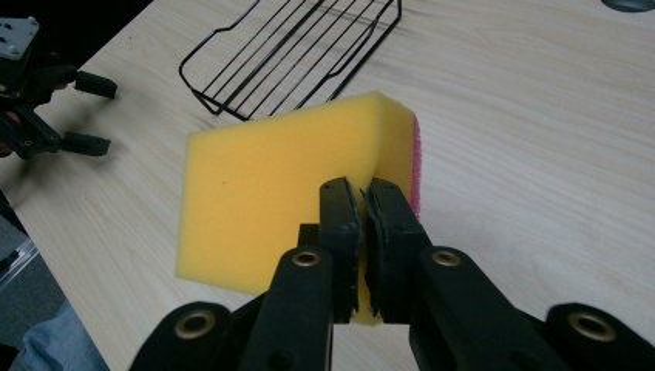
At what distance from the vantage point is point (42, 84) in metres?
0.356

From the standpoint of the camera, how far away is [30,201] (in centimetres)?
37.7

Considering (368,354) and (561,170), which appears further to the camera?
(561,170)

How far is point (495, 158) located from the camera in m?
0.258

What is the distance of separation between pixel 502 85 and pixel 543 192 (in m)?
0.101

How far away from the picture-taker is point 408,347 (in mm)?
216

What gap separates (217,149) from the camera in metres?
0.169

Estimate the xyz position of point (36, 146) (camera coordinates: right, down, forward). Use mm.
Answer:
(-276, -37, 316)

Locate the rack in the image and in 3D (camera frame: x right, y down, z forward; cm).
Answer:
[300, 47], at (-2.9, -15.2, 36.9)

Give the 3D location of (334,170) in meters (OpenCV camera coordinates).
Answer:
(0.003, -0.005, 0.118)

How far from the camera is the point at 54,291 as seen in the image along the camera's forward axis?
1.100m

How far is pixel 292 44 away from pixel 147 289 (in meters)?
0.288

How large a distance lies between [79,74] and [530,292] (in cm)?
48.7

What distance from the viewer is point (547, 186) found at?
0.239 m

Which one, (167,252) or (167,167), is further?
(167,167)

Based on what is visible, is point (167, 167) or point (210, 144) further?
point (167, 167)

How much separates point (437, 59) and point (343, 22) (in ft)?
0.388

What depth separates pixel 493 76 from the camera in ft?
0.950
